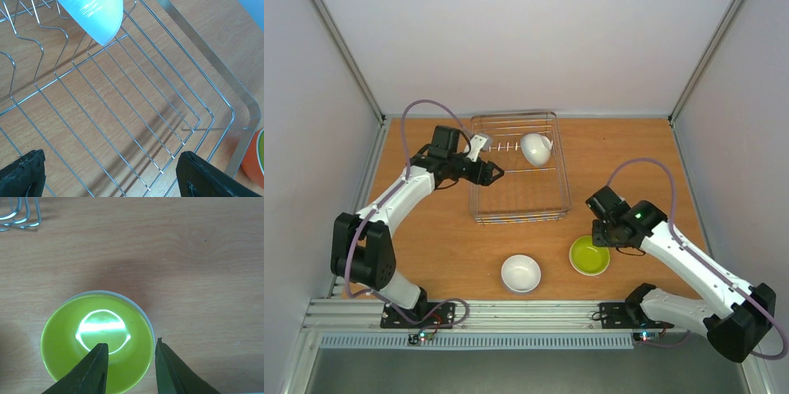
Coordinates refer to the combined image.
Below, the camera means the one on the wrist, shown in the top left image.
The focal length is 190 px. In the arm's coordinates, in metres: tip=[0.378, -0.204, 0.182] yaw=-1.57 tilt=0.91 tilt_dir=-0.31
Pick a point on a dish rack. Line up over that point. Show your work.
Dish rack: pixel (213, 59)
Going straight down, the gripper lands at: (62, 167)
Error right in the picture ≈ 0.171 m
Error up in the picture ≈ 0.138 m
Picture right, in the arm's axes = (cos(yaw), sin(yaw)) = (cos(-1.57), sin(-1.57)) = (0.001, -1.000)
Picture up, in the arm's axes = (-sin(yaw), cos(yaw)) = (1.000, 0.001)
Move = error right × picture right + error up × picture up = 0.171 × (0.001, -1.000) + 0.138 × (1.000, 0.001) = (0.138, -0.171) m
Target = tip + move = (0.378, -0.204) + (0.138, -0.171) = (0.516, -0.375) m
Distance to move = √(0.138² + (-0.171)²) = 0.220 m
Lined up before the move (within 0.02 m)? 0.220 ≥ 0.02, so no
